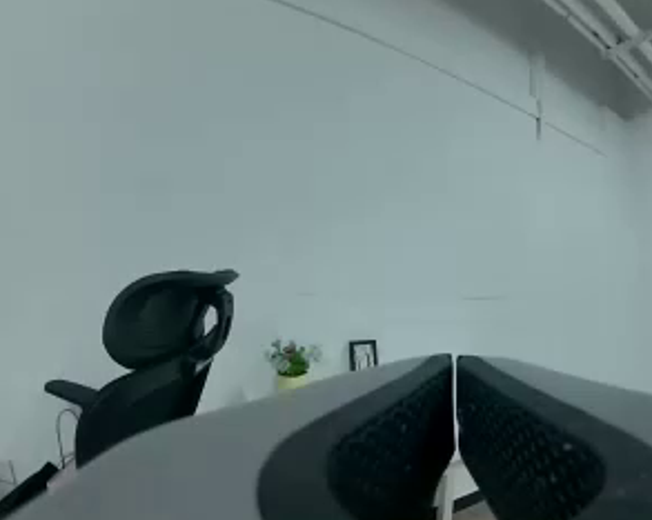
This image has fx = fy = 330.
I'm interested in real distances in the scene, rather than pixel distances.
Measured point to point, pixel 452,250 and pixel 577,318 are 1.11 m apart.
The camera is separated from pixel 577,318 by 1.72 m.
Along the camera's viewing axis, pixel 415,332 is 1.39 m out.
